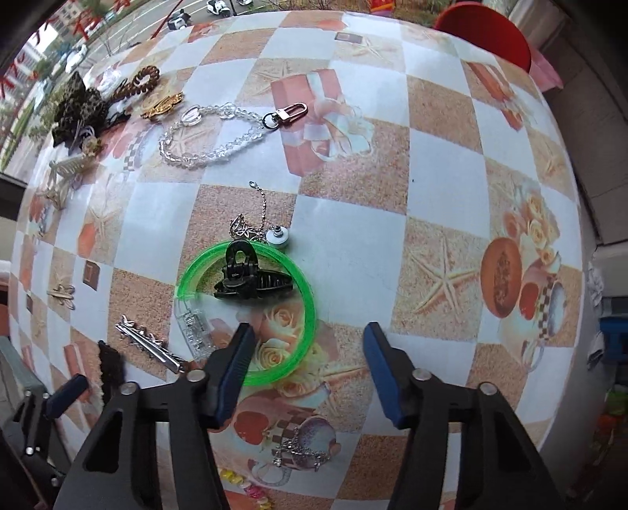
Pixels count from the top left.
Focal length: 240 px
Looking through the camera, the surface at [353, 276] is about 0.13 meters away.
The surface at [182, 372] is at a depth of 0.12 meters.
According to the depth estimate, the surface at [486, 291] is 0.12 meters from the camera.
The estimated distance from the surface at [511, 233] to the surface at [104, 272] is 0.30 meters.
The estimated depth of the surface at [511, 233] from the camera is 0.12 meters.
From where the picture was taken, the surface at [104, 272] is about 0.14 meters away.
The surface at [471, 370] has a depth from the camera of 0.12 meters.
